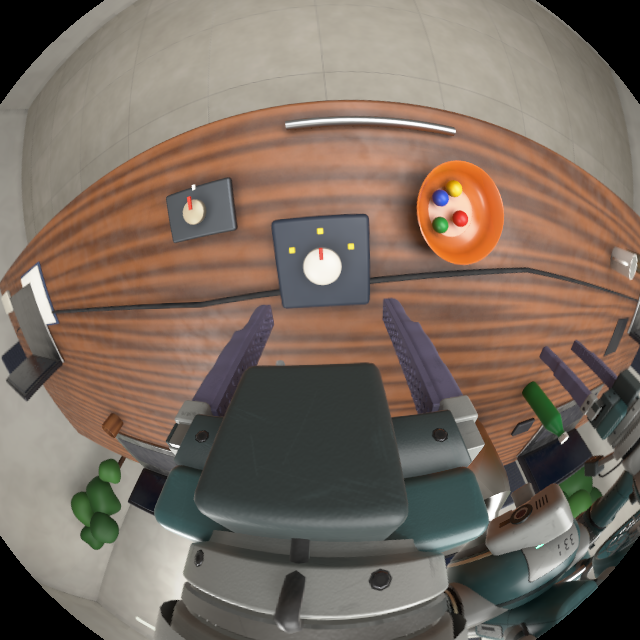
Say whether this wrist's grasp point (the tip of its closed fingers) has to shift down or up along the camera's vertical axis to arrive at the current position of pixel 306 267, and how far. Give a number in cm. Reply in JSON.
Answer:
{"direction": "up", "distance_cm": 7.5}

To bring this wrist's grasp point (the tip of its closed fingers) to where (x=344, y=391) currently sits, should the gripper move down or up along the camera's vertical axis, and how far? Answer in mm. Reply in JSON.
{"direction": "down", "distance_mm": 20}

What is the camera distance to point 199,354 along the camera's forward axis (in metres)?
0.498

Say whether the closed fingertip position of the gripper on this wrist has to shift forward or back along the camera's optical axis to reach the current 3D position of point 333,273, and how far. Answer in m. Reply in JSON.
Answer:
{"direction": "forward", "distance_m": 0.186}

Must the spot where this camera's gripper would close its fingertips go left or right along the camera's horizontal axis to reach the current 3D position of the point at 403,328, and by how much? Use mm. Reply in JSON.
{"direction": "right", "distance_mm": 41}

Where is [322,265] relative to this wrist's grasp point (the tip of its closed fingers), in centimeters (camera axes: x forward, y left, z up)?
(18.1, 0.1, 7.7)

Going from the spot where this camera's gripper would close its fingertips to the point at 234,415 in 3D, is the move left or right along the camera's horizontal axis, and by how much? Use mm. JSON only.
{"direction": "left", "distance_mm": 21}

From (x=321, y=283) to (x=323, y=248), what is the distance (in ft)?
0.185

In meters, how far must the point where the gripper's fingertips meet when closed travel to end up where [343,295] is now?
0.236

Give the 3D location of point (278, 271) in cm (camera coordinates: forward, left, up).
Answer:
(38.4, 7.0, 8.2)

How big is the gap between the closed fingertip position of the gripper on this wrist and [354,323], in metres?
0.283

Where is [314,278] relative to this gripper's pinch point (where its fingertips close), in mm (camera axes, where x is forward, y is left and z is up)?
(192, 14, 59)

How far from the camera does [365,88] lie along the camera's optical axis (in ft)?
2.296

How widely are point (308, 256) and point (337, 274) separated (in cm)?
5.3

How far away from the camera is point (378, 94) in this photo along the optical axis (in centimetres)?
71.2

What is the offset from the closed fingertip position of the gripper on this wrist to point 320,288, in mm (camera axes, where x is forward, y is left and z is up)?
(226, 4, 48)

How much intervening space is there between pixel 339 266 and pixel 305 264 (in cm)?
5.3

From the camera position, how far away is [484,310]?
418 millimetres

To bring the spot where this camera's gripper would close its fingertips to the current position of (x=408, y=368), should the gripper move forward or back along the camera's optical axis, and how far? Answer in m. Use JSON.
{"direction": "back", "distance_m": 0.064}

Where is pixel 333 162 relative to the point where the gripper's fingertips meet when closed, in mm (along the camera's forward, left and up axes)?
(142, -16, 244)
